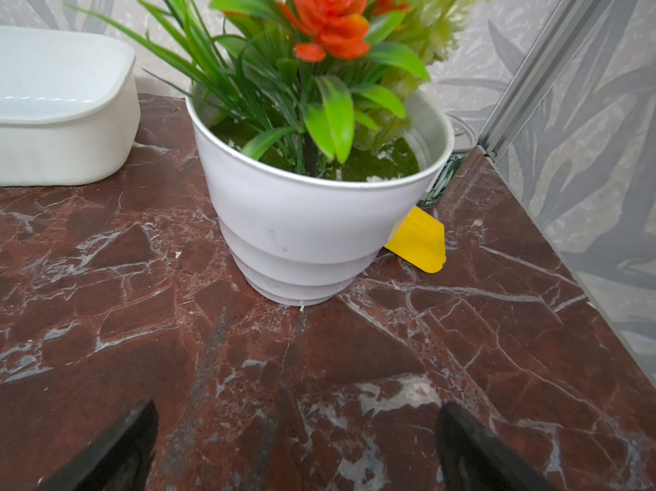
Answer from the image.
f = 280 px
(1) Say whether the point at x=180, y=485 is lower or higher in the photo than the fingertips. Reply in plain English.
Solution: The point at x=180, y=485 is lower in the photo.
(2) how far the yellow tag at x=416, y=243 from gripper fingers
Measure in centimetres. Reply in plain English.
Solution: From the fingertips, the distance to the yellow tag at x=416, y=243 comes to 19.2 centimetres.
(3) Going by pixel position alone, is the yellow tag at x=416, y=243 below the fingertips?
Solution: No.
